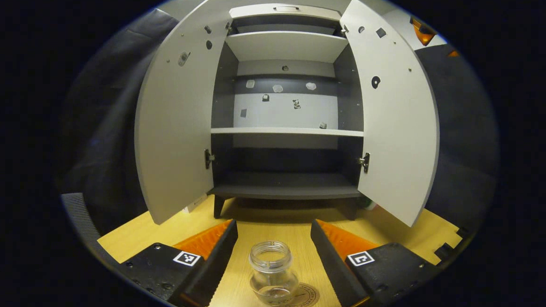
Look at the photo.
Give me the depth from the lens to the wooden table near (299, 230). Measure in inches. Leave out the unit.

16.2

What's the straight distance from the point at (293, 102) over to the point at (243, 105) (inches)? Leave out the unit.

9.0

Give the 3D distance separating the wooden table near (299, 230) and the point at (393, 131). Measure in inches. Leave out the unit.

16.3

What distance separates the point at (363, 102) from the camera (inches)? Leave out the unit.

14.4

